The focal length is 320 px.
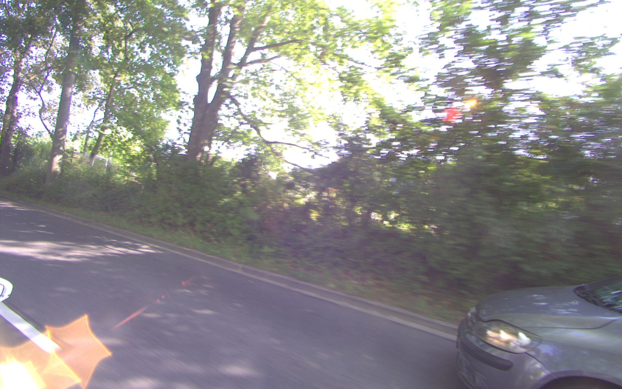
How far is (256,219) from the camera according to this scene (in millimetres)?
7491

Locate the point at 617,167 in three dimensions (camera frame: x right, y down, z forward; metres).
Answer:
(3.98, -0.45, 4.17)

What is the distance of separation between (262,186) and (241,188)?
57cm

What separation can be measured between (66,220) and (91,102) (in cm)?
982

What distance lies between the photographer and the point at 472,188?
540cm

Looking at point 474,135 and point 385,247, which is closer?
point 474,135

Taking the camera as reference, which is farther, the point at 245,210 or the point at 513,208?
the point at 245,210

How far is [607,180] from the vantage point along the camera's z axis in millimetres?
4435

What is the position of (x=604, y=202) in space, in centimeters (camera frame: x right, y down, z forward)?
(382, 0, 418)

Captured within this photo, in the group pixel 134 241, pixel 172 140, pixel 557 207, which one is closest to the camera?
pixel 557 207

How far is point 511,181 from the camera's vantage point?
15.6 ft

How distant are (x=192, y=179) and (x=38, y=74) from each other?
488 inches

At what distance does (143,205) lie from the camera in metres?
9.52

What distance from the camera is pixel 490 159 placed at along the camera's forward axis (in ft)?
16.5

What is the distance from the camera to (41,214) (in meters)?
9.96

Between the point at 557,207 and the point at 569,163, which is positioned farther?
the point at 557,207

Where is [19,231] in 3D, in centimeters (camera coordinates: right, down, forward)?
(-645, 59, 705)

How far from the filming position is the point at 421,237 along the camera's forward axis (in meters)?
5.43

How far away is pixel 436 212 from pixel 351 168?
2.34 m

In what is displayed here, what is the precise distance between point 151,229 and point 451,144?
24.6ft

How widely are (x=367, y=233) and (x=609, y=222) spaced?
349cm

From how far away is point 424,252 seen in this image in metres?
5.56

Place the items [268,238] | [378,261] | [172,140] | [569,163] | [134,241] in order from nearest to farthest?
[569,163] → [378,261] → [268,238] → [134,241] → [172,140]
